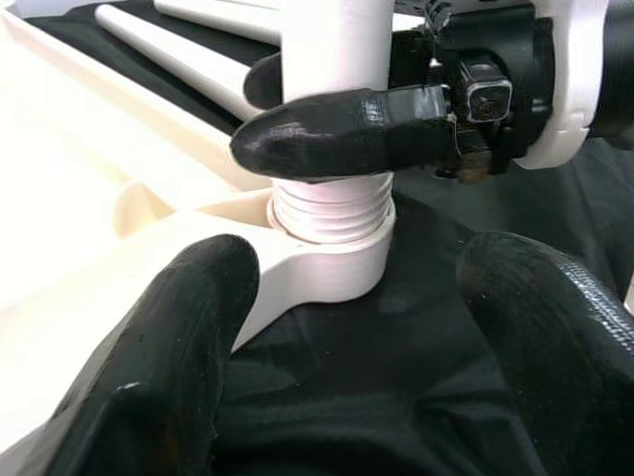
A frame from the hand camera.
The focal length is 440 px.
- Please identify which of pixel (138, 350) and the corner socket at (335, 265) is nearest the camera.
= pixel (138, 350)
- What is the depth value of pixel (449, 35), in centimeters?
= 11.9
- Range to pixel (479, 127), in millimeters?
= 130
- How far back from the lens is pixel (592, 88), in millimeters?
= 122
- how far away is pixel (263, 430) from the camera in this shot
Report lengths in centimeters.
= 15.7
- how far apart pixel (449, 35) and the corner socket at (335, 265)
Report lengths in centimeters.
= 9.4
